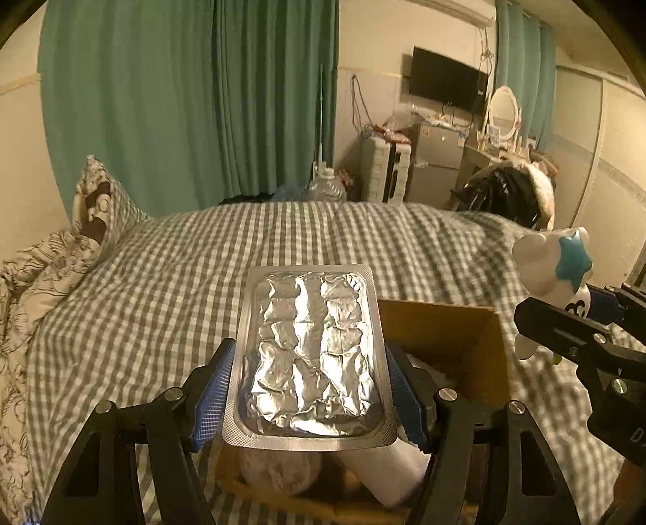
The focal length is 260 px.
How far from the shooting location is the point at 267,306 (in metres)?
0.116

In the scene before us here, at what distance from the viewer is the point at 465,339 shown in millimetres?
242

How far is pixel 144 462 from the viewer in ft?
0.499

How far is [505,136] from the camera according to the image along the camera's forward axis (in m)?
1.736

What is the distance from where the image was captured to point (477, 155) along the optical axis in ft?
5.449

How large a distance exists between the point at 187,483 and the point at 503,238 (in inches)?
19.71

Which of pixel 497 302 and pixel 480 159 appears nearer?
pixel 497 302

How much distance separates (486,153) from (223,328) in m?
2.217

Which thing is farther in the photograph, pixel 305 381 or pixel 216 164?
pixel 216 164

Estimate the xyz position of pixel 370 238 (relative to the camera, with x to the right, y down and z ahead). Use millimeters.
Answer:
(85, -43, 456)

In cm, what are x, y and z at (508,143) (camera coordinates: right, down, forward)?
(172.8, -112.4, 173.2)

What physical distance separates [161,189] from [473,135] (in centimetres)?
231.1

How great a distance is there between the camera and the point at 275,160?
205.6 centimetres

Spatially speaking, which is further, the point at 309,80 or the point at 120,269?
the point at 309,80

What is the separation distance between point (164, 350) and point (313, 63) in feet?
6.999

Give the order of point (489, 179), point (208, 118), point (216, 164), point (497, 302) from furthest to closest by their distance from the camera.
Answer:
point (216, 164) → point (208, 118) → point (489, 179) → point (497, 302)

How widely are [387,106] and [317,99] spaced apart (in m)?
0.561

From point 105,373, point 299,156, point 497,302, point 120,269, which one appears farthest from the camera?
point 299,156

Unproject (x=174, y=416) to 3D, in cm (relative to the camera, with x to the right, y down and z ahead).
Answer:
(-4.3, 4.5, 5.6)

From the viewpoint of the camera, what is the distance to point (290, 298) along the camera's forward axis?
0.118 meters

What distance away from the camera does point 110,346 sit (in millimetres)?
237

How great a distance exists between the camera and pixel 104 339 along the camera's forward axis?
0.771 feet

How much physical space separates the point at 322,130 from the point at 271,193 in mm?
707
